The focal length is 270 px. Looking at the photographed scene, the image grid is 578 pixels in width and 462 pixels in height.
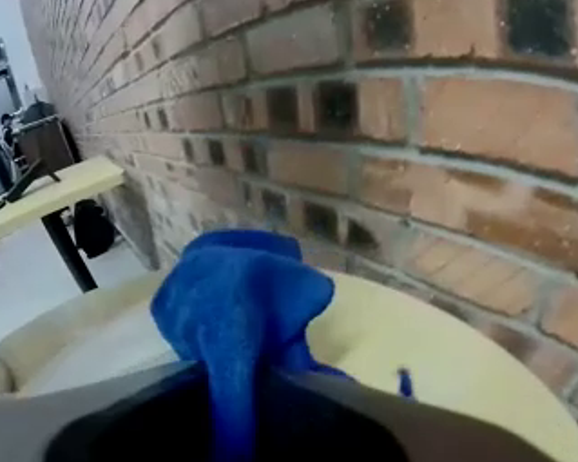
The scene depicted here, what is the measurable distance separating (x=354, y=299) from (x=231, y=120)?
26.6 cm

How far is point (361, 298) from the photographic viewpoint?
0.885ft

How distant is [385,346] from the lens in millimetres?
218

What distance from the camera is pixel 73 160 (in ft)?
7.00

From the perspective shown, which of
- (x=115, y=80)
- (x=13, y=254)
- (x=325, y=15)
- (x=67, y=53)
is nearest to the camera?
(x=325, y=15)

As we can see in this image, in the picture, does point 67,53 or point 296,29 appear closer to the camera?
point 296,29

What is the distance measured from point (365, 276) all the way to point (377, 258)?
3.3 centimetres

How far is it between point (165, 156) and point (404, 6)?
537mm

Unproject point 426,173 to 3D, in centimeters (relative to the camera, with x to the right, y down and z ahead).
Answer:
(10.8, -4.4, 20.8)

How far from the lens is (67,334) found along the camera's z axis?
0.768 ft

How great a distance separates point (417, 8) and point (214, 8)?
231mm

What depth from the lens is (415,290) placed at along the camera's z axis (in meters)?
0.27

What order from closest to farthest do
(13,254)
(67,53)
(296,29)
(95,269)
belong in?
(296,29), (67,53), (95,269), (13,254)

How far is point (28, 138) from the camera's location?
172.9 centimetres

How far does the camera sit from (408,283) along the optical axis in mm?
268

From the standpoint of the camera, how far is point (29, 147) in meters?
1.77

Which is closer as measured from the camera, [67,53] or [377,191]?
[377,191]

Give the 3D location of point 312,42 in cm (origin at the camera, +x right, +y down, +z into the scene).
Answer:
(2.6, -16.3, 21.4)

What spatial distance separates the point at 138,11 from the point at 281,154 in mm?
395

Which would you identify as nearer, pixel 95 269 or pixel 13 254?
pixel 95 269

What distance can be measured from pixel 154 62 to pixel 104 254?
6.145ft

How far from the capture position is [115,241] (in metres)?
1.90

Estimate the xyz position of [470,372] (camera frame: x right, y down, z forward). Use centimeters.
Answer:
(14.3, 10.6, 18.5)
